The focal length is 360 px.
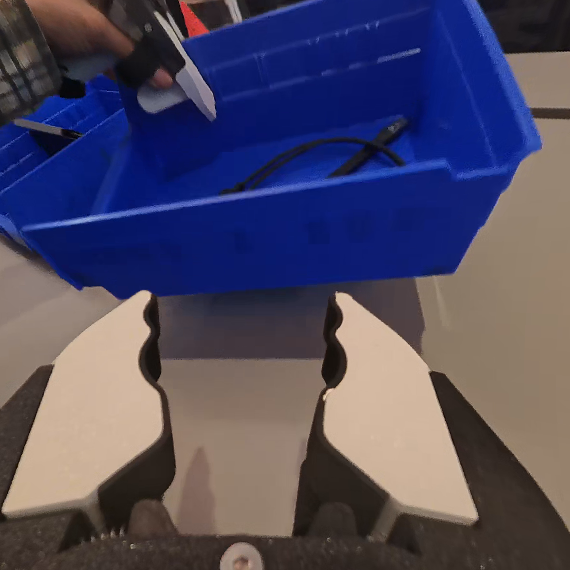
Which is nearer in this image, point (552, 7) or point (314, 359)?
point (314, 359)

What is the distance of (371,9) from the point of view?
0.306 meters

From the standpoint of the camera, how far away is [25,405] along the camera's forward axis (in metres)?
0.069

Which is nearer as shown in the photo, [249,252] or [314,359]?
[249,252]

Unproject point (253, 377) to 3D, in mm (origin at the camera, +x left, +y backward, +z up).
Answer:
(29, -291, -79)

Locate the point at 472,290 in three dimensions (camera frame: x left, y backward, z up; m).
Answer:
(-0.154, -0.323, -0.008)

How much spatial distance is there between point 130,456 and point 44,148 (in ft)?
2.193

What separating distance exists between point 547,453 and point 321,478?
9.11 inches

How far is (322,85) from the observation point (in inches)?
13.49

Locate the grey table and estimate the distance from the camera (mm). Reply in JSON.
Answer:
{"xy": [555, 310], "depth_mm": 301}

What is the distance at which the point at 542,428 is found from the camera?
9.54 inches

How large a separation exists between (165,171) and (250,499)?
336 millimetres

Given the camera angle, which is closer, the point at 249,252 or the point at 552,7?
the point at 249,252

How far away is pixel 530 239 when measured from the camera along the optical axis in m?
0.353

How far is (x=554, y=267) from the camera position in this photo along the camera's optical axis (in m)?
0.329

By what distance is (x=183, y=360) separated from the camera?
31.2 centimetres

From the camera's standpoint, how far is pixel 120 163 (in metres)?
0.325

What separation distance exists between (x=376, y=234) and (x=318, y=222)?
33 millimetres
